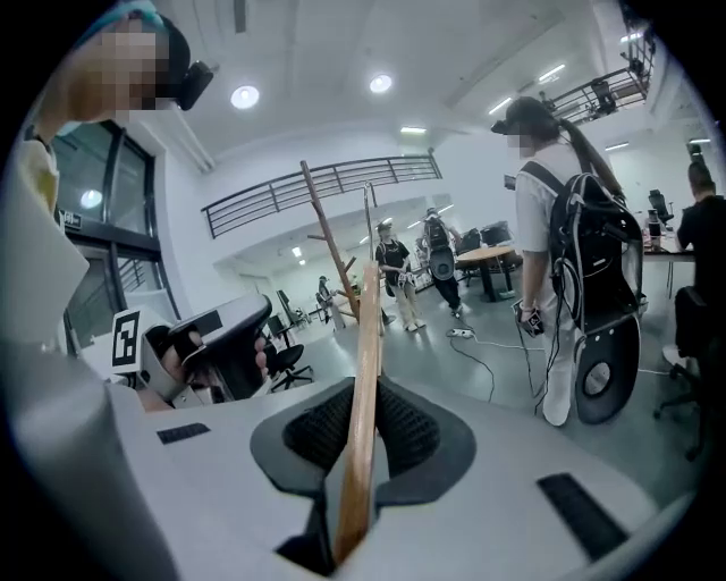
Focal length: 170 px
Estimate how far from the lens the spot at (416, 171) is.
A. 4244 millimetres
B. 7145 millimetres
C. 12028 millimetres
A
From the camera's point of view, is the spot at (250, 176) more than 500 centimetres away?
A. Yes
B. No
B
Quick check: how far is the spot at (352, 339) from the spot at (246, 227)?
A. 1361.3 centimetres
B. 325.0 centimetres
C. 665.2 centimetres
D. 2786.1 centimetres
B
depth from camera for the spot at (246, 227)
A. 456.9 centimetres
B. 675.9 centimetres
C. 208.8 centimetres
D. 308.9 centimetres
D
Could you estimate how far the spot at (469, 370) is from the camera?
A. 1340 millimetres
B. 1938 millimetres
A
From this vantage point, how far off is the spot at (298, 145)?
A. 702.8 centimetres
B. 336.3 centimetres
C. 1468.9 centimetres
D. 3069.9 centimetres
B
